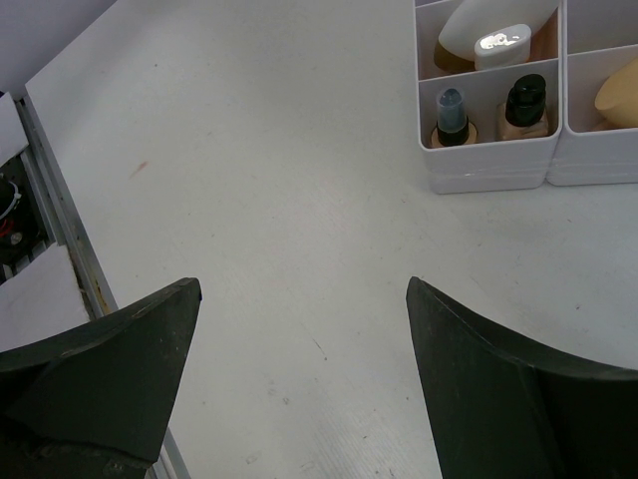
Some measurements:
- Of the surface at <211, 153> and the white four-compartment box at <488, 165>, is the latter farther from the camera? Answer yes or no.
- No.
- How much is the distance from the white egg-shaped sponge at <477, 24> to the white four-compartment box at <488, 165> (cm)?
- 10 cm.
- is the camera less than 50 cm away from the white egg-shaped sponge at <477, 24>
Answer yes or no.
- Yes.
